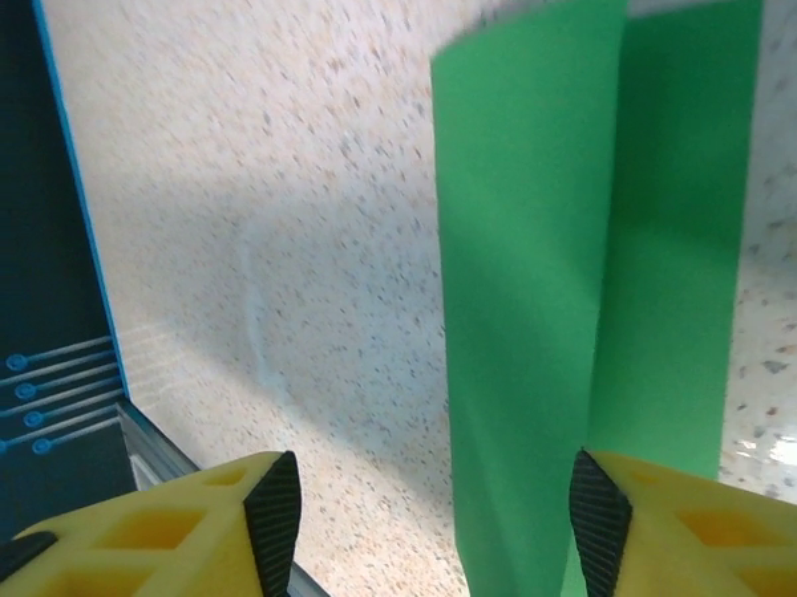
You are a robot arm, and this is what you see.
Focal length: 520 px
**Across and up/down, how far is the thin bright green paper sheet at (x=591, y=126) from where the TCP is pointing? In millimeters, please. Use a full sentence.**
Lining up the fingers on the thin bright green paper sheet means moving them 40 mm to the right and 50 mm up.

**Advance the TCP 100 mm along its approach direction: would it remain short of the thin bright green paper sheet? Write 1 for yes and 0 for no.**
0

